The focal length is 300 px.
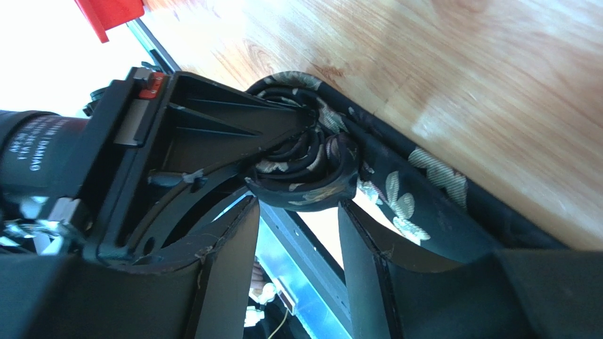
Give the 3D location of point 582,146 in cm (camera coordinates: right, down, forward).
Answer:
(7.5, -0.6, 8.0)

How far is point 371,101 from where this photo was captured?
140 mm

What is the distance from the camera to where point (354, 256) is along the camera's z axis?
104 millimetres

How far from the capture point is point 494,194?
0.360 feet

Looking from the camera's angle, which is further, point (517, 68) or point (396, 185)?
point (396, 185)

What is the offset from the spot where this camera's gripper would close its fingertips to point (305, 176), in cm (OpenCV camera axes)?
(0.4, -1.3, 0.2)

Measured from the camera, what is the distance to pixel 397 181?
0.463ft

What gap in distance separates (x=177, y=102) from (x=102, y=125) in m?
0.039

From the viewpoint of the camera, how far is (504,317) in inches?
1.33

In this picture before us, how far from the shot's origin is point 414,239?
0.147m

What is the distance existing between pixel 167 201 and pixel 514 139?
4.96 inches

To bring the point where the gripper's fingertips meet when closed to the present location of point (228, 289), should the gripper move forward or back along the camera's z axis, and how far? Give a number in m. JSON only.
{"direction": "back", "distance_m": 0.055}

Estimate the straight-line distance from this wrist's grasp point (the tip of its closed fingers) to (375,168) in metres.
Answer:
0.043

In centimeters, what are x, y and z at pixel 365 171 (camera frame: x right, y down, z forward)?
(3.6, 0.2, 15.9)

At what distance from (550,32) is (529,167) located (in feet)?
0.133

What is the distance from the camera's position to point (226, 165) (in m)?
0.144

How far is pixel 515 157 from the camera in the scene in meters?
0.096

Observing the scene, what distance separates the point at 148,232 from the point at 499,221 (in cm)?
13.1

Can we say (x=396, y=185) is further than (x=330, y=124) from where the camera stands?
No

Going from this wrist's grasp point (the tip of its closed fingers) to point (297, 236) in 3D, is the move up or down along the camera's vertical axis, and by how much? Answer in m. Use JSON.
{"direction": "down", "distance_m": 0.066}

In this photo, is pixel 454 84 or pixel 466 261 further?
pixel 466 261

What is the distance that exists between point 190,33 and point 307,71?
21.7 centimetres

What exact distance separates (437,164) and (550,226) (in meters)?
0.042

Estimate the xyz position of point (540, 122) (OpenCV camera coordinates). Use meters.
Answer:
(0.069, -0.013, 0.085)

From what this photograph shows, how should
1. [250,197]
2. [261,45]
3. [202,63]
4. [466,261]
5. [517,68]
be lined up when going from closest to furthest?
[517,68] < [466,261] < [250,197] < [261,45] < [202,63]

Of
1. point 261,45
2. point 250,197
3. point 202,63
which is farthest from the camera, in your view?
point 202,63

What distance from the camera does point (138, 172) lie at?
0.412 ft
